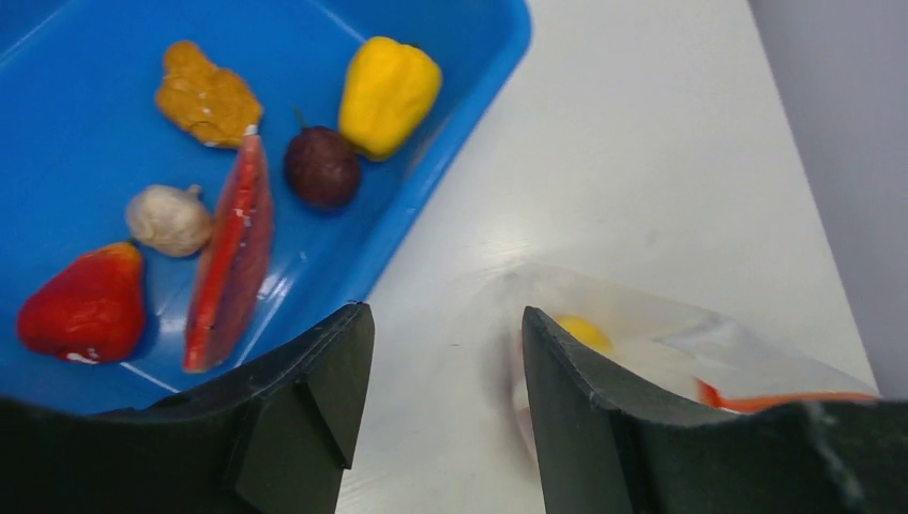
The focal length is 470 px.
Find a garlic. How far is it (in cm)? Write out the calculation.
Location: (168, 218)
Endpoints: (169, 186), (169, 255)
Size in pixels = 255 - 186 = 69 px
Physical size ≈ 4.4 cm
Depth = focal length * physical size / size in pixels = 470 * 4.4 / 69 = 30.0 cm
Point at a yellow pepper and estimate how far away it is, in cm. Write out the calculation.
Location: (392, 86)
Endpoints: (346, 70), (420, 122)
Size in pixels = sqrt((420 - 346)^2 + (122 - 70)^2) = 90 px
Physical size ≈ 6.7 cm
Depth = focal length * physical size / size in pixels = 470 * 6.7 / 90 = 35.0 cm
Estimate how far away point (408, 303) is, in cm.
39.3
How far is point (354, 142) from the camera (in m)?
0.360
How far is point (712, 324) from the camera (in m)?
0.531
